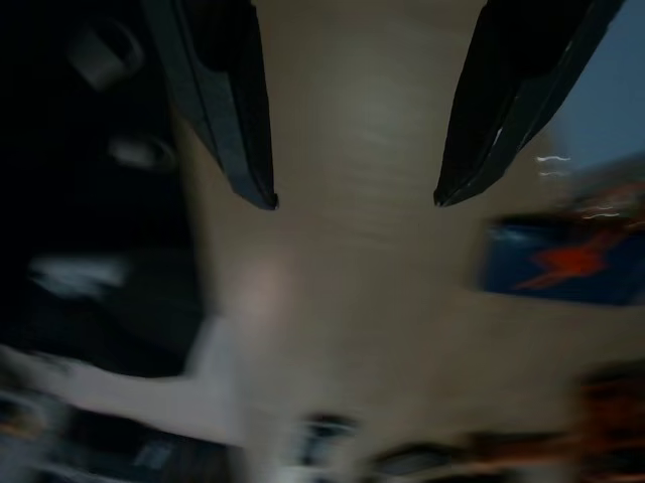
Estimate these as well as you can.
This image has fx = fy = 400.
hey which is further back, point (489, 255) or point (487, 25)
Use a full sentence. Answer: Of point (489, 255) and point (487, 25), the one sitting further away is point (489, 255).
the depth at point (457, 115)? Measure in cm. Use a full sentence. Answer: Judging by eye, point (457, 115) is 9.2cm from the camera.
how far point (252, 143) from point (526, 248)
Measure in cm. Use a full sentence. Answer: As the crow flies, point (252, 143) to point (526, 248) is 21.0cm.
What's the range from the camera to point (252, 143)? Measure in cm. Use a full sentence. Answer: The depth of point (252, 143) is 7.8cm.
